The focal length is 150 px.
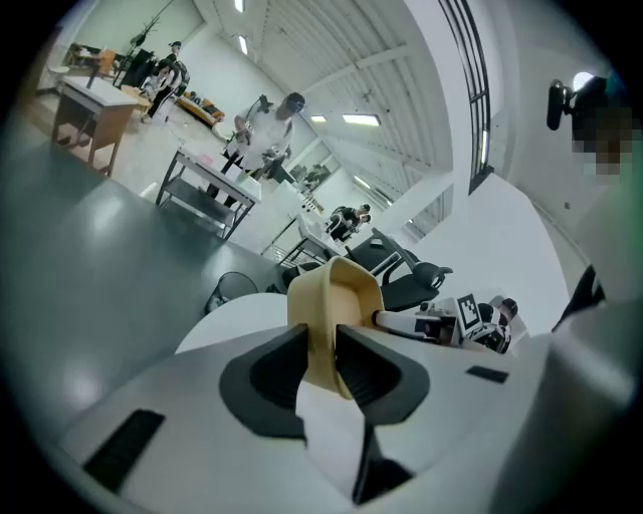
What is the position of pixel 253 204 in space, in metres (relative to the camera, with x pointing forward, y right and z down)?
(1.101, -0.518, -0.393)

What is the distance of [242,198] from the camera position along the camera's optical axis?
103.3cm

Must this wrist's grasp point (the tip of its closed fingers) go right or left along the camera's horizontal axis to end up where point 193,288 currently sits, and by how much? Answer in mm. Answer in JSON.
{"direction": "left", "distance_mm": 771}

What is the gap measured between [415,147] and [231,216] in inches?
118.01

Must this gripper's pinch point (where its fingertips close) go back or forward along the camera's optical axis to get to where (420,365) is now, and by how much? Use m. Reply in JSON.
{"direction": "back", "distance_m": 0.061}

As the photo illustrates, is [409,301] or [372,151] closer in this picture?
[409,301]

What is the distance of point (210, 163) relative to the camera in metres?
0.81

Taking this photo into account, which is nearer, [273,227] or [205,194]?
[205,194]

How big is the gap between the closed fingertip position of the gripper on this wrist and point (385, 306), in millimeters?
729

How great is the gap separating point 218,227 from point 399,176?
4062 millimetres

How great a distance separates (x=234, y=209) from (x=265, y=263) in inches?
51.06

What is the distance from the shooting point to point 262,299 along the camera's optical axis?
11.28 inches

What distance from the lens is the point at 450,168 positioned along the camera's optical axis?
1.44 metres

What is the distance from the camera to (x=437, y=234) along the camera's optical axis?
2.17 metres

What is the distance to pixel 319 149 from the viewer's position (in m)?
5.29

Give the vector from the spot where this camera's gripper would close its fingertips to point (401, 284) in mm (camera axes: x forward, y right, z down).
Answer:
(799, 518, 142)

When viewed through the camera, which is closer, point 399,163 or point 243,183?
point 243,183

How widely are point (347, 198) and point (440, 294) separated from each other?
4.80m

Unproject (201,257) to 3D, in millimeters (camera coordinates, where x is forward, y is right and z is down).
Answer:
(915, -836, 21)

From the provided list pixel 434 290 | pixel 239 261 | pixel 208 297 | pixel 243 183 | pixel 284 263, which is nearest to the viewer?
pixel 434 290

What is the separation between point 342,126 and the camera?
12.088ft

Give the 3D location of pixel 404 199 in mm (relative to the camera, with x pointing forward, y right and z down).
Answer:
(1758, 1088, -716)

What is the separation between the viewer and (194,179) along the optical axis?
1.78 m

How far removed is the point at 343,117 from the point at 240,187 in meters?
3.99

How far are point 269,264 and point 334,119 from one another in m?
4.75

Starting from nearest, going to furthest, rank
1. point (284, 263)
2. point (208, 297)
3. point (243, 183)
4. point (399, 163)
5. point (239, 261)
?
point (208, 297), point (243, 183), point (239, 261), point (284, 263), point (399, 163)

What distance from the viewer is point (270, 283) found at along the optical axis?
1.34m
